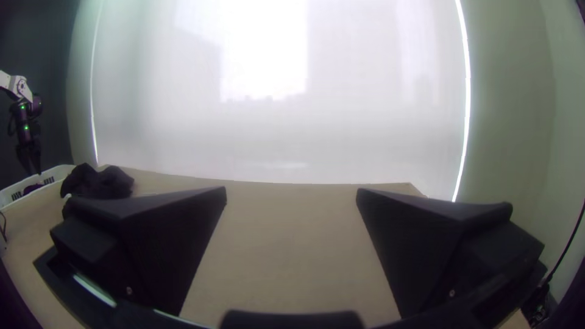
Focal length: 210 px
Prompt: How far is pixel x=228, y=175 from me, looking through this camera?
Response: 732 mm.

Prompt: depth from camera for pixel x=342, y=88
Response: 628 mm.

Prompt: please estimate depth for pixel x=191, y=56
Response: 666 mm.

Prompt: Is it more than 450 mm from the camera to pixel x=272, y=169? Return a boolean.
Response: True

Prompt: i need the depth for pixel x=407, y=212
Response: 65 mm.

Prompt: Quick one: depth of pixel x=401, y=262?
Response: 63 mm.

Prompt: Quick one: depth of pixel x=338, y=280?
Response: 228 mm.

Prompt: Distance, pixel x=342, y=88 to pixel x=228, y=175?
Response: 496 mm.

